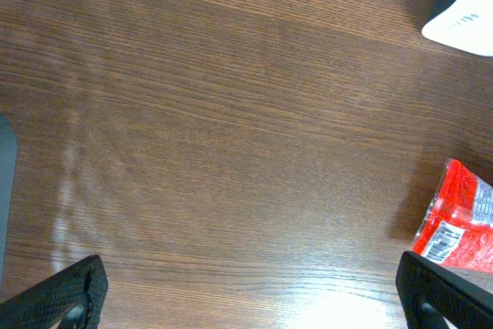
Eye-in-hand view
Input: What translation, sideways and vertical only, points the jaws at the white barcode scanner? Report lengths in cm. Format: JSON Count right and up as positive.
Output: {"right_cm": 19.8, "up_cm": 6.7}
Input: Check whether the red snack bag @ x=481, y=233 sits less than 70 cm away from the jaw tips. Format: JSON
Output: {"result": true}
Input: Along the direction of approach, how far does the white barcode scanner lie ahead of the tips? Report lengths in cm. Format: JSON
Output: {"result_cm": 20.3}
